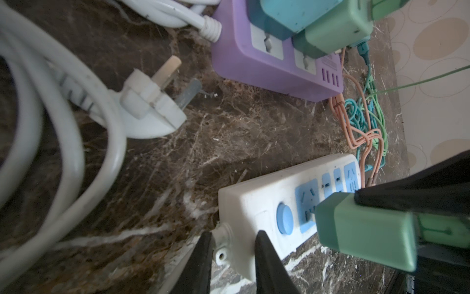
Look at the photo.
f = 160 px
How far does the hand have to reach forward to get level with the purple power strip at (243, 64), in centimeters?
That'd be 6.8 centimeters.
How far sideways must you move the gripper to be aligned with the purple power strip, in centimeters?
Should be 1.0 centimeters right.
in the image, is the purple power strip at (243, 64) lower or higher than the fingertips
In the image, the purple power strip at (243, 64) appears higher than the fingertips.
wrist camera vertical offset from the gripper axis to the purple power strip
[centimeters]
That's 8.4 centimeters up, gripper frame.
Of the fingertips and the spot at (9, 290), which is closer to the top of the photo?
The fingertips are nearer the top of the photo than the spot at (9, 290).
